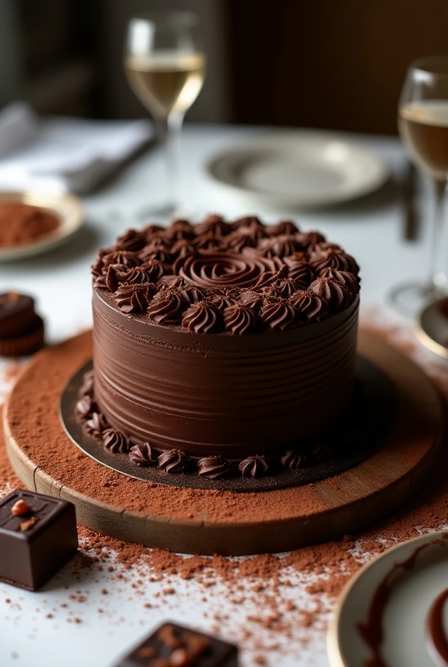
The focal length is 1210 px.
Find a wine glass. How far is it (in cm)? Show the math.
Location: (167, 79)
Opposite edges: (163, 11), (172, 213)
Size in the image = √((172 − 163)² + (213 − 11)²) = 202 px
True size ≈ 19.6 cm
Depth = focal length × true size / size in the image = 1210 × 19.6 / 202 = 117.4 cm
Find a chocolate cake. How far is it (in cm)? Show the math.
Location: (220, 345)
Opposite edges: (78, 406), (358, 292)
Size in the image = √((358 − 78)² + (406 − 292)²) = 302 px
True size ≈ 20.8 cm
Depth = focal length × true size / size in the image = 1210 × 20.8 / 302 = 83.3 cm
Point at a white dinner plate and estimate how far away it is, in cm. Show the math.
Location: (298, 170)
Opposite edges: (207, 170), (386, 170)
Size in the image = 386 − 207 = 179 px
True size ≈ 19.1 cm
Depth = focal length × true size / size in the image = 1210 × 19.1 / 179 = 129.1 cm
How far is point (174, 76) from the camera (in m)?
1.155
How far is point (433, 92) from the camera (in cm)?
97.3
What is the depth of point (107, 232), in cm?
119.6
